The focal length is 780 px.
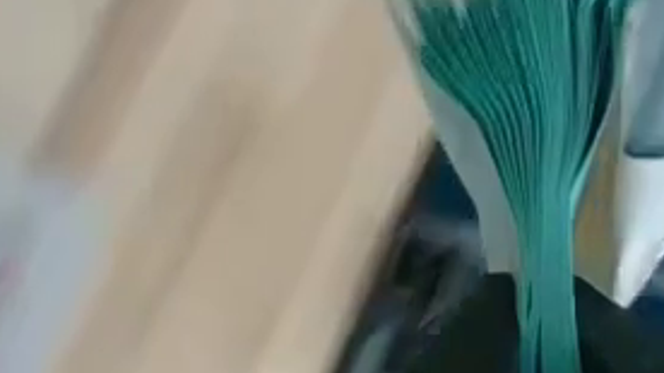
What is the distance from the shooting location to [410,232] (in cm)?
40.9

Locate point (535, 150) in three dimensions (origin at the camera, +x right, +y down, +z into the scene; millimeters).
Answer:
(27, -5, 102)

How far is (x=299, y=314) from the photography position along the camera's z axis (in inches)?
15.41

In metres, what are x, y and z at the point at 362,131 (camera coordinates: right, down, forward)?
(0.016, -0.028, 0.395)

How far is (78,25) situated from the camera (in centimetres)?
29.6

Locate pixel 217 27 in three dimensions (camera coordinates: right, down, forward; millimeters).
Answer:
(-45, -65, 332)

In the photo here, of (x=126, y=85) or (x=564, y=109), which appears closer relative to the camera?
(x=564, y=109)

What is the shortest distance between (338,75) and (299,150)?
4.1 centimetres

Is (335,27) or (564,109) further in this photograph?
(335,27)

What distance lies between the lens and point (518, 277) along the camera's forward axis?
0.326 ft

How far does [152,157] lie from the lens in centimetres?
32.5

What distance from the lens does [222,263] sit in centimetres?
35.8

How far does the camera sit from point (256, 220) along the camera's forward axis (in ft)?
1.194

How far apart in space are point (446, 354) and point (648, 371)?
20 mm

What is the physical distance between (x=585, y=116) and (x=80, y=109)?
238 mm

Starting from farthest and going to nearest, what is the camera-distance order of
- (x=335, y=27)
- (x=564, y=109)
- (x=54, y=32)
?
(x=335, y=27) > (x=54, y=32) > (x=564, y=109)

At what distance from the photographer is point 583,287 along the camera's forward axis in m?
0.096

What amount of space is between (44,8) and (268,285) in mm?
155

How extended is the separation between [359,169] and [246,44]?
3.60 inches

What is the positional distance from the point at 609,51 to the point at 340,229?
0.302 m

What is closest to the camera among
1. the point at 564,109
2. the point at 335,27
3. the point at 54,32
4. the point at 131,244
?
the point at 564,109

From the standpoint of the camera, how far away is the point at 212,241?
351 mm
